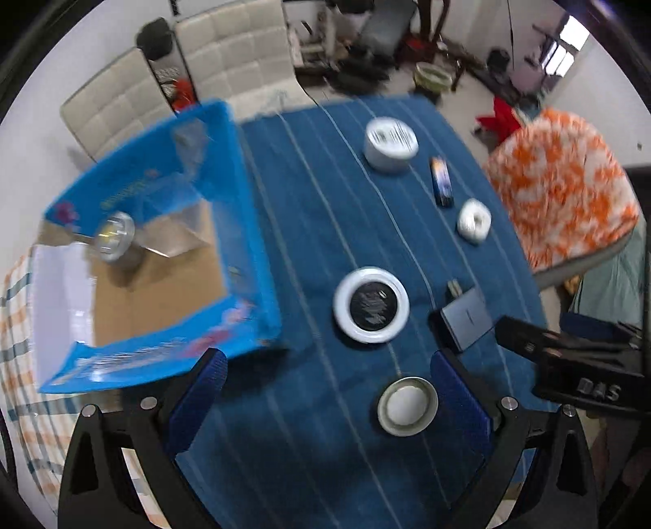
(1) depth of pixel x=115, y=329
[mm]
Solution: Close to 229 millimeters.
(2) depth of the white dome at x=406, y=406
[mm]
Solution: Close to 209 millimeters.
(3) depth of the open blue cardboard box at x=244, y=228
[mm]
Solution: Close to 152 millimeters.
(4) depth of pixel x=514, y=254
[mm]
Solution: Close to 270 millimeters.
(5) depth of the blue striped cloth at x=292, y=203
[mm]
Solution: Close to 278 millimeters.
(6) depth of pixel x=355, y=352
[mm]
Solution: Close to 237 millimeters.
